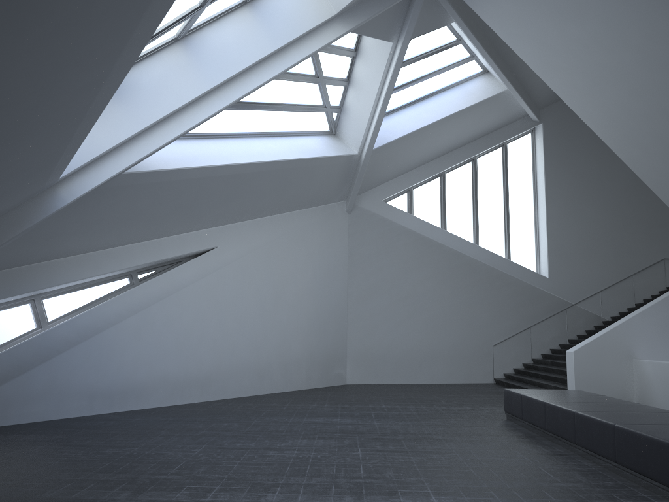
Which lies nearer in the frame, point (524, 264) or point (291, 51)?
point (291, 51)

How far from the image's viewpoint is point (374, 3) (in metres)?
12.4

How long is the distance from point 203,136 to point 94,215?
136 inches

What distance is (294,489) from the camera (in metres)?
5.86

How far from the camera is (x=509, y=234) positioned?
2137 centimetres

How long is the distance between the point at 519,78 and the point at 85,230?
14.7 m

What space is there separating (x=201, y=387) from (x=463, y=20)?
1120cm

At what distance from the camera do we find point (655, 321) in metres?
14.4

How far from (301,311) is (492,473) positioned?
10.5 metres

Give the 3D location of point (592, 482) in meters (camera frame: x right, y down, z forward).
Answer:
(2.82, 2.52, 6.33)

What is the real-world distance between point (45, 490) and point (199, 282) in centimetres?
790

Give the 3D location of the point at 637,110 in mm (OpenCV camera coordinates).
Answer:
(6327, -2928, 12105)

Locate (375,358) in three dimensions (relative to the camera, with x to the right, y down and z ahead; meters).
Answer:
(1.33, 3.50, 18.87)

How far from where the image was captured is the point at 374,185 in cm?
1957

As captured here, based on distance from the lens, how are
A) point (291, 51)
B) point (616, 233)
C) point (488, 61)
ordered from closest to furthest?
1. point (291, 51)
2. point (488, 61)
3. point (616, 233)

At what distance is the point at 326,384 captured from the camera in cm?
1757

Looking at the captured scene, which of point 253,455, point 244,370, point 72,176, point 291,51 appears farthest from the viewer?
point 244,370

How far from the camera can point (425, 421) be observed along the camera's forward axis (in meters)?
10.6

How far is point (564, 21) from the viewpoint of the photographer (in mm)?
11111

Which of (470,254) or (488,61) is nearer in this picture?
(488,61)

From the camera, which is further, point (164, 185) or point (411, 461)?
point (164, 185)

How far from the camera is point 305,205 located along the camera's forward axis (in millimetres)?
17223

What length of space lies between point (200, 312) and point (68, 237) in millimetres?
3634
